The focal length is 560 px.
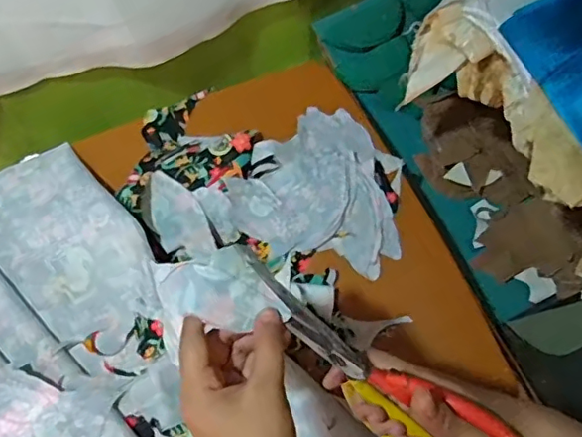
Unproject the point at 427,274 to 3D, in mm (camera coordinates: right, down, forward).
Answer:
(147, 60, 598)

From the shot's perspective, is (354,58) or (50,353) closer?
(50,353)

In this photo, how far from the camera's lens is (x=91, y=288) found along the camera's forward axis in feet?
1.967

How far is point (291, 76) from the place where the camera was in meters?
0.692

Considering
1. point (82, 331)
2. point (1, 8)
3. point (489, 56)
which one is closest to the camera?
point (489, 56)

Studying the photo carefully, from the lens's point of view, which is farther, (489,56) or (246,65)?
(246,65)

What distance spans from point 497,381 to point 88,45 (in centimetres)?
65.2

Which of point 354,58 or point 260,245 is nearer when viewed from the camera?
point 260,245

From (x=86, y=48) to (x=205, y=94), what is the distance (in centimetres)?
20.2

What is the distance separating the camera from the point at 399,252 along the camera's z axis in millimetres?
608

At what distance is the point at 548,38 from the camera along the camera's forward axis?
44.9 cm

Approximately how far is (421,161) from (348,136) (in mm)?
144

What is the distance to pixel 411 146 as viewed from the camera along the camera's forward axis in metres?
0.757

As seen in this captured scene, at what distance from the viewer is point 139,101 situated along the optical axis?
0.922 m

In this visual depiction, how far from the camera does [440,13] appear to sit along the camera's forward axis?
52.7 cm

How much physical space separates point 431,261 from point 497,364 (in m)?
0.122

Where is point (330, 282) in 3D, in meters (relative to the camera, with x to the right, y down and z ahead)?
(0.042, 0.068, 0.591)

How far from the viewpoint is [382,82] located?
77.8 centimetres

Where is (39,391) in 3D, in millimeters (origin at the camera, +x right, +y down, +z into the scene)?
(-241, 166, 539)

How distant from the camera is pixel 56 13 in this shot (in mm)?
701

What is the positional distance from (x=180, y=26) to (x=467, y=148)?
0.427 metres

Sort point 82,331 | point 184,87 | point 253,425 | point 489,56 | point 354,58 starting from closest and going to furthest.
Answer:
point 253,425 < point 489,56 < point 82,331 < point 354,58 < point 184,87

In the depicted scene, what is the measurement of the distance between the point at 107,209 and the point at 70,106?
0.358 meters
